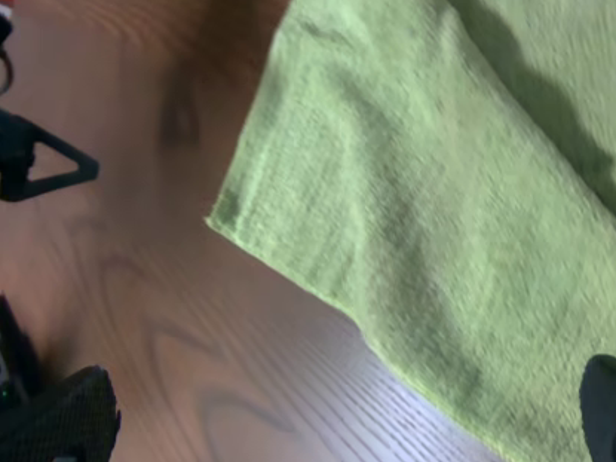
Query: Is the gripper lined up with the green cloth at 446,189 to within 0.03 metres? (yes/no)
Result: no
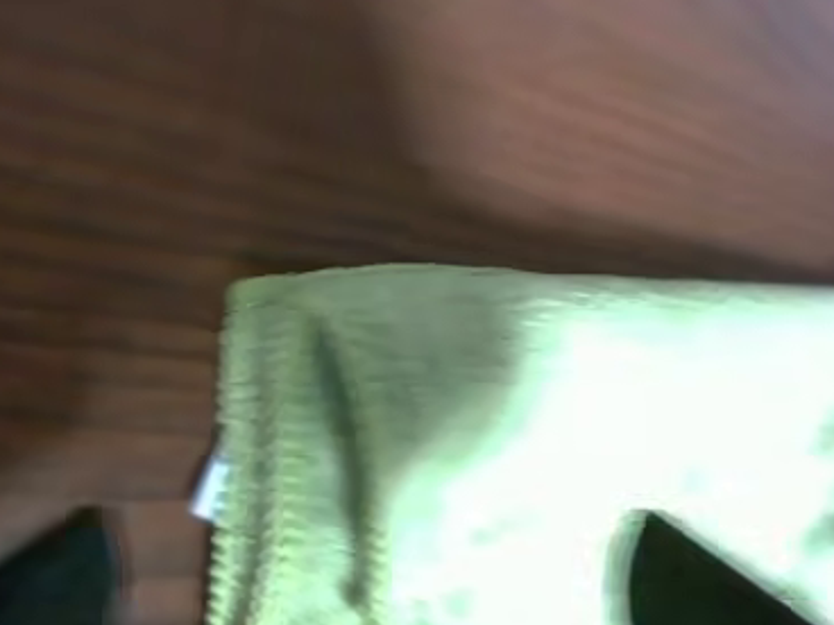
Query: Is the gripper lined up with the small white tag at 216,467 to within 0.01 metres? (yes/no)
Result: no
